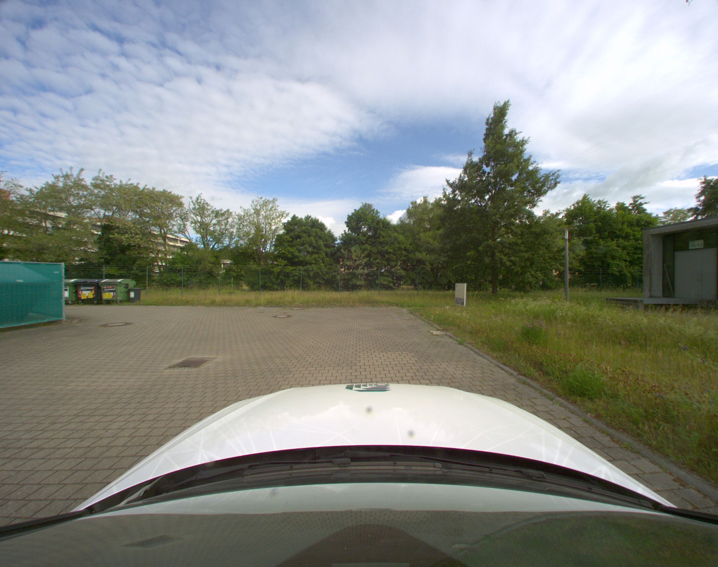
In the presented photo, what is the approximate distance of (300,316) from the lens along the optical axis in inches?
452

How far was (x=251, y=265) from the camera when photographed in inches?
1348

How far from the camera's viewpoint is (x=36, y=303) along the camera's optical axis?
8.10 m

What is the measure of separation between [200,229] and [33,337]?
27.6 metres

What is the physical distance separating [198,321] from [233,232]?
2694 centimetres

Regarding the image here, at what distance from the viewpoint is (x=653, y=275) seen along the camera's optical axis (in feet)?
52.3

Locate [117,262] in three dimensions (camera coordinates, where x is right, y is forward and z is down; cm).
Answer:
(-2849, 3110, -219)

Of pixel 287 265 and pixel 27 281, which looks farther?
pixel 287 265

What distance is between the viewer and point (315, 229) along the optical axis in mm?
34350

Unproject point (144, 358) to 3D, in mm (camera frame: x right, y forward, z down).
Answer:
(-4678, 5720, 1620)

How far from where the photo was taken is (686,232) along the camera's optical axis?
15.4m

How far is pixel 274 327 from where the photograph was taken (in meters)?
9.20

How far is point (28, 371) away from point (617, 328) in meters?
11.8

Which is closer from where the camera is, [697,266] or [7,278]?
[7,278]

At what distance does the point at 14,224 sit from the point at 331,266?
3840cm

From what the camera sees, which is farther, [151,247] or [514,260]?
[151,247]

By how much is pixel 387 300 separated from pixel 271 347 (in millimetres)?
9654

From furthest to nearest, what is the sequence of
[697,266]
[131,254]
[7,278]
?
[131,254] → [697,266] → [7,278]

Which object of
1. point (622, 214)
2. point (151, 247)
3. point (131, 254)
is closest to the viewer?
point (131, 254)

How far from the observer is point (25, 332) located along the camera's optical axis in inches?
306

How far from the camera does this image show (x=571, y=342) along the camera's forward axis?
527 cm

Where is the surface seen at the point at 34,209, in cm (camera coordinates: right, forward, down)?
(-3741, 3048, -812)

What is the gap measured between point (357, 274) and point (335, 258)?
5.16 m
